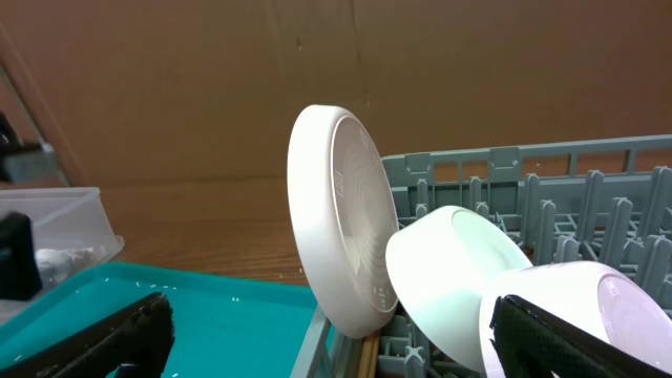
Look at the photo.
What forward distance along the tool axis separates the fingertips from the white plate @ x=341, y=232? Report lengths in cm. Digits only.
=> 10
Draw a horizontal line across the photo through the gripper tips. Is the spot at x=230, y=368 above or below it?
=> below
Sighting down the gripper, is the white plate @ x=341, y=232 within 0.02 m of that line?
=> no
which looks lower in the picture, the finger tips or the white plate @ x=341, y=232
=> the finger tips
